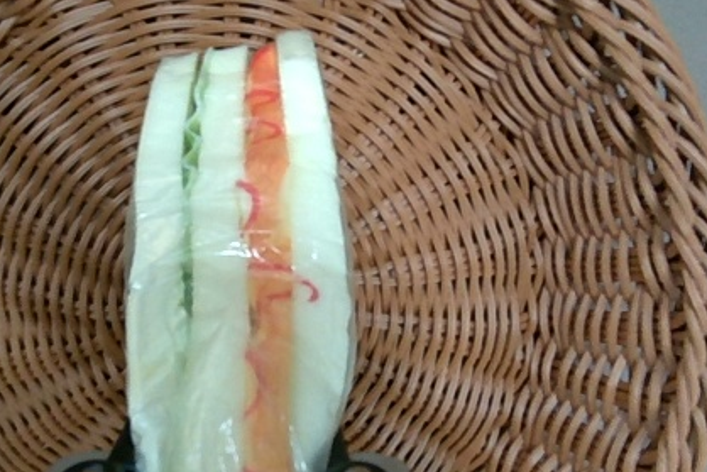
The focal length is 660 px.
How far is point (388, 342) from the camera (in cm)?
22.4
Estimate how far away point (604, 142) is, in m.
0.19
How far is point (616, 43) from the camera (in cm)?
16.9
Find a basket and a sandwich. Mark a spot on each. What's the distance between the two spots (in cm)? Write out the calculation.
Basket: pixel (538, 222), depth ≈ 21.9 cm
Sandwich: pixel (241, 356), depth ≈ 13.8 cm
Gap across the image ≈ 9.7 cm
Depth gap = 21.9 - 13.8 = 8.1 cm
Total distance = √(gap across the image² + depth gap²) = √(9.7² + 8.1²) = 12.6 cm
